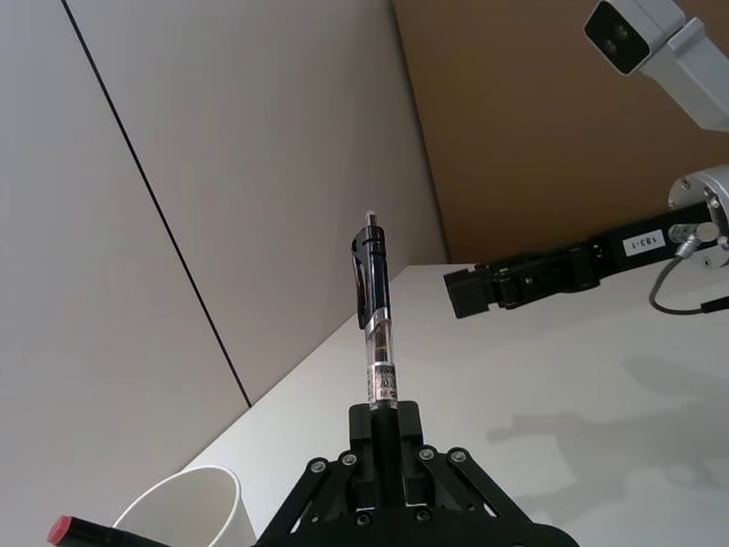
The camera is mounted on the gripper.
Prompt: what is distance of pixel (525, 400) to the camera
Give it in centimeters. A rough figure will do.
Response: Depth: 44 centimeters.

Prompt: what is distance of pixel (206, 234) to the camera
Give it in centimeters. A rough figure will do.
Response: Depth: 56 centimeters.

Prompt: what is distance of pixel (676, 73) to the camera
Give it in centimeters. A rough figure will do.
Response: Depth: 26 centimeters.

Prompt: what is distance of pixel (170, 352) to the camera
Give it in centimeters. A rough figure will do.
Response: Depth: 53 centimeters.

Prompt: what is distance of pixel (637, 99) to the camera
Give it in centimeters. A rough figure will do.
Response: Depth: 63 centimeters.

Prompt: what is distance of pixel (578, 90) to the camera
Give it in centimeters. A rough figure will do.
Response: Depth: 67 centimeters.

